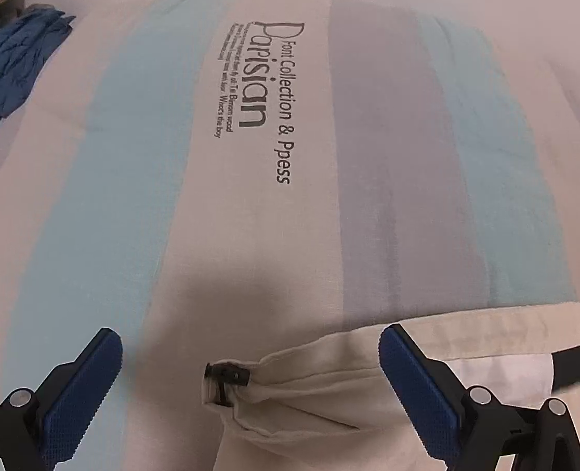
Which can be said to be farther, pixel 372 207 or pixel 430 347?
pixel 372 207

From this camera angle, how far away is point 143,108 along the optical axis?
1.115 feet

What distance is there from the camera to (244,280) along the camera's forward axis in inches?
10.09

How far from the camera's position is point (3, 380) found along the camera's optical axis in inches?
7.02

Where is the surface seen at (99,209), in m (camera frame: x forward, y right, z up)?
(0.284, -0.194, 0.029)

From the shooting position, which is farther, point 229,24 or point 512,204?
point 229,24

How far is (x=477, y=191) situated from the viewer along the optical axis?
0.977ft

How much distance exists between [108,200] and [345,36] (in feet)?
1.279

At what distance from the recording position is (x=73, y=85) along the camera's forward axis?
0.359m

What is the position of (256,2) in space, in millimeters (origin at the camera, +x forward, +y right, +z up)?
(430, -41, 393)

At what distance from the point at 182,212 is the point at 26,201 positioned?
0.212m

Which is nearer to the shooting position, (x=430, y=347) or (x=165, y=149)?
(x=430, y=347)

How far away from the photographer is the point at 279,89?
1.145 feet

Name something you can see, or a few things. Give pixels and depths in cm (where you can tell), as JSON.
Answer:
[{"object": "striped bedspread", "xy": [159, 193], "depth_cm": 29.4}, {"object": "black clasp", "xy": [226, 379]}, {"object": "beige garment", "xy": [356, 402]}]

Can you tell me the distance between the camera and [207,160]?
31.2cm

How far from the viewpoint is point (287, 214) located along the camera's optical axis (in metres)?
0.289

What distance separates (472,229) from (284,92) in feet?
0.832

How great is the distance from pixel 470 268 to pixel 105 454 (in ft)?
1.116
